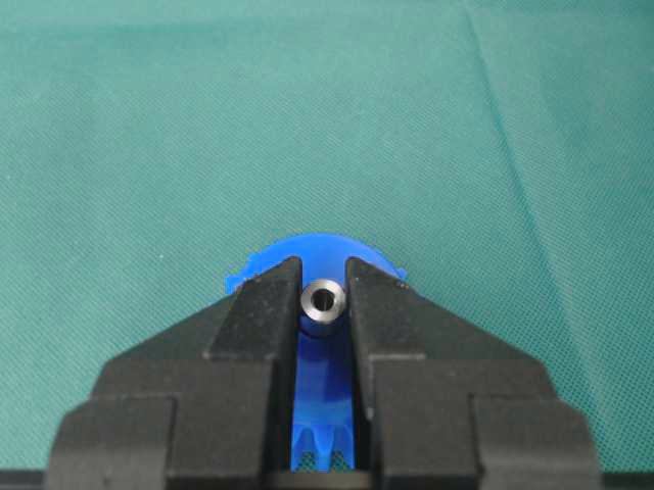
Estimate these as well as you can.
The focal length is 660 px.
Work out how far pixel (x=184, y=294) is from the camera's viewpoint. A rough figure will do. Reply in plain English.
I'd say 0.22 m.
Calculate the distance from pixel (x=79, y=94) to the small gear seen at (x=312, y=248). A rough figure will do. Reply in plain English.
About 0.14 m, straight-line.
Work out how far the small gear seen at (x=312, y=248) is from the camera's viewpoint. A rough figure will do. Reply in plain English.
Its depth is about 0.18 m.
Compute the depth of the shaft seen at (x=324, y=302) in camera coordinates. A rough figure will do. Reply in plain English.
Estimated at 0.16 m.
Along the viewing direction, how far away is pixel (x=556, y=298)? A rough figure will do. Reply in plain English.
Roughly 0.22 m from the viewpoint.
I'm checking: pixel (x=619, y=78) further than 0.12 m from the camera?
yes
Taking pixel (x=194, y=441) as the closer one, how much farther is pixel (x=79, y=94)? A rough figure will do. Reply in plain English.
Around 0.18 m, I think.
